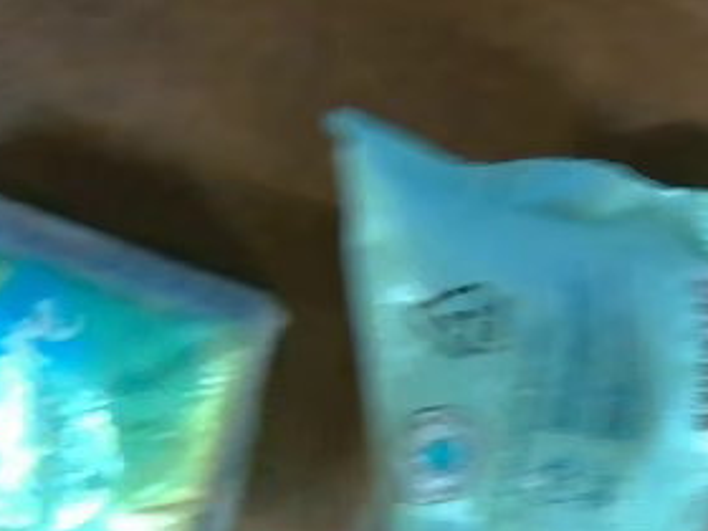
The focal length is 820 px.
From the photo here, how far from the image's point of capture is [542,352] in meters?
0.10

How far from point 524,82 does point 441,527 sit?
78 mm

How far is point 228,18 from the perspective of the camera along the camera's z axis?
14.8 centimetres

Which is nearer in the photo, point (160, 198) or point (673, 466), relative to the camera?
point (673, 466)

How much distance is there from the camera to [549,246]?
108 mm

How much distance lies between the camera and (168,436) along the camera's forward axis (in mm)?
132

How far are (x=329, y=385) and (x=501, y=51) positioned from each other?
0.07m

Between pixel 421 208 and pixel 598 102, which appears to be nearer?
pixel 421 208

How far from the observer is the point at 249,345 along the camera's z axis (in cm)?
13.5

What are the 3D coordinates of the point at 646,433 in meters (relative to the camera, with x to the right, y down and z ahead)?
(0.040, 0.023, 0.107)

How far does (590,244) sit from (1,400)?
0.302ft

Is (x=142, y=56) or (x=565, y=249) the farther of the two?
(x=142, y=56)

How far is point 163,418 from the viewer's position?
0.13m

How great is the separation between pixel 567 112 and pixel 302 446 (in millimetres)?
80

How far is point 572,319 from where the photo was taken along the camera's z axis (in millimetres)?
104

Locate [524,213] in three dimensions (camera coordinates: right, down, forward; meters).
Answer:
(0.023, -0.007, 0.110)

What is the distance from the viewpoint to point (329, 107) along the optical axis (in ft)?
0.48

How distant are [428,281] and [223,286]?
0.05 m

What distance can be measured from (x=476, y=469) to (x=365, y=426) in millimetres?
58

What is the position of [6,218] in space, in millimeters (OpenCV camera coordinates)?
(-57, -8, 144)

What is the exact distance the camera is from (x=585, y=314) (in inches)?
4.13
